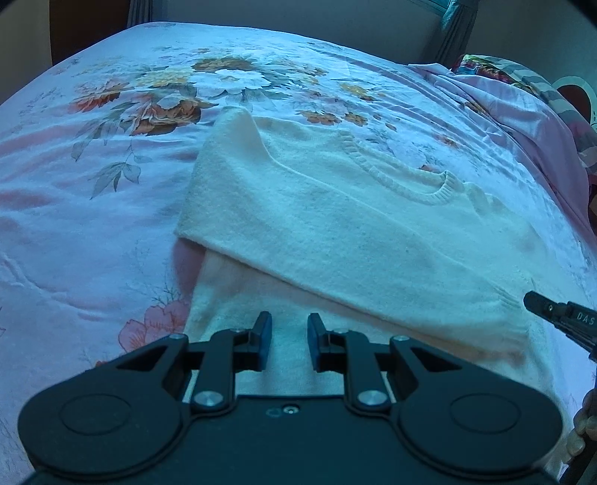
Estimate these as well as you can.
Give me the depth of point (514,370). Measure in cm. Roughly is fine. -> 17 centimetres
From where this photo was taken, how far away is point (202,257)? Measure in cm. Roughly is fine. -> 19 centimetres
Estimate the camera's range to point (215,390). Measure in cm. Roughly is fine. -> 6 centimetres
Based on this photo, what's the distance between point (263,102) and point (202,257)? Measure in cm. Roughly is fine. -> 27 centimetres
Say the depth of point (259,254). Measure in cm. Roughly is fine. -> 19 centimetres
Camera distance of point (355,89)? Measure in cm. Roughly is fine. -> 48 centimetres
